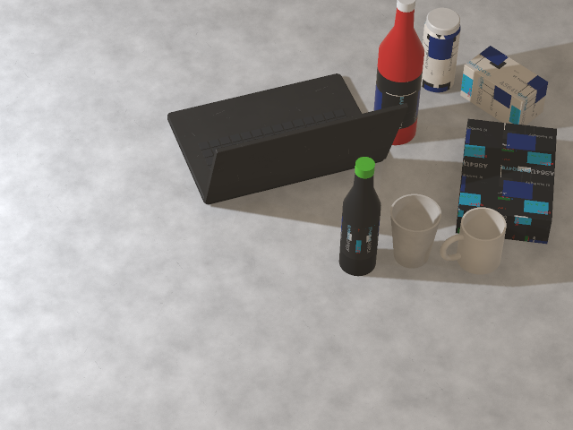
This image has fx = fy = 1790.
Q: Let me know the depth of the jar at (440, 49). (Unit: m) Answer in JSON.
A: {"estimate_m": 3.09}
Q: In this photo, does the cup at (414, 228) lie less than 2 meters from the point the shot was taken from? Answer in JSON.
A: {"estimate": false}
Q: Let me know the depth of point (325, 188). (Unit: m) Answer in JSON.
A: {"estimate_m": 3.01}
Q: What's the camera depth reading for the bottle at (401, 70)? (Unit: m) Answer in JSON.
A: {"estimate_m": 2.95}
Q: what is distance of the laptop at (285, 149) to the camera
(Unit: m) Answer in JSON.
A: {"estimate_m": 2.87}
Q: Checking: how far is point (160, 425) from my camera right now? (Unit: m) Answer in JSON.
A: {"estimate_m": 2.68}
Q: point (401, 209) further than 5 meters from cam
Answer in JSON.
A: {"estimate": false}
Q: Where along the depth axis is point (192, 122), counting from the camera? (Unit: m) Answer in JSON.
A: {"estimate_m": 3.09}
